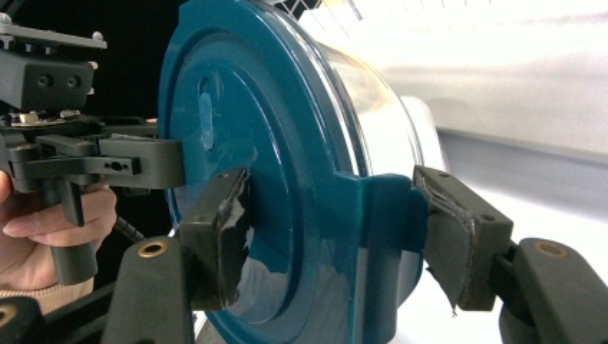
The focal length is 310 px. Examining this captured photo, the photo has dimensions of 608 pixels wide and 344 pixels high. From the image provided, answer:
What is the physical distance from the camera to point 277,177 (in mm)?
85

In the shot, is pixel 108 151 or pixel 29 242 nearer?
pixel 108 151

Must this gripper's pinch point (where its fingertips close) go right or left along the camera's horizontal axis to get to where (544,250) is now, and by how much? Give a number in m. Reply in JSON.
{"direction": "right", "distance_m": 0.040}

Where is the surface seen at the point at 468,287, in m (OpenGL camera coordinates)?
(0.036, -0.025, -0.067)

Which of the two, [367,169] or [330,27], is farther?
[330,27]

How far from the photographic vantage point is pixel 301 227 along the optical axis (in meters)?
0.083

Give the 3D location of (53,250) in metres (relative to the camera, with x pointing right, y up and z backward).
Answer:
(-0.172, -0.054, -0.213)

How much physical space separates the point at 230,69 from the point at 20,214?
19.5 cm

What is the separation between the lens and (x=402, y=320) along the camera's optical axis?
0.867 feet

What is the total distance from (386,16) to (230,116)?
402mm

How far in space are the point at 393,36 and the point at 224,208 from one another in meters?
0.401

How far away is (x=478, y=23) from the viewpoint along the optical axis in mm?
331

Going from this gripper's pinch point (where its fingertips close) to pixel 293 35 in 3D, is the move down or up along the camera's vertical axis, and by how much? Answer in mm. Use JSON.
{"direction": "up", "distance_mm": 43}

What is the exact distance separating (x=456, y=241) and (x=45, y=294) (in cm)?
29.8

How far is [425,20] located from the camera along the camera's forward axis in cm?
38.0

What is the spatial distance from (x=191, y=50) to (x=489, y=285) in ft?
0.456

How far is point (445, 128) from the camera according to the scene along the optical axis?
304mm

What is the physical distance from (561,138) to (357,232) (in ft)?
0.838

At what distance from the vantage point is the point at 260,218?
9.7cm

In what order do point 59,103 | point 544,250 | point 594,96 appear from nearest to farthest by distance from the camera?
point 544,250 → point 59,103 → point 594,96

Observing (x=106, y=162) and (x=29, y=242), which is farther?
(x=29, y=242)

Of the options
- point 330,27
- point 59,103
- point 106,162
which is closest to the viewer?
point 106,162

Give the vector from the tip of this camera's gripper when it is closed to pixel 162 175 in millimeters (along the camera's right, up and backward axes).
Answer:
(-80, 5, -44)

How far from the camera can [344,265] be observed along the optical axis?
74mm

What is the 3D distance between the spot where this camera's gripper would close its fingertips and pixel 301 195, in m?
0.033

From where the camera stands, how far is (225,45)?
105 millimetres

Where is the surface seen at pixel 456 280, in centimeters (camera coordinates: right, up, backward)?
(3.5, -2.4, -7.0)
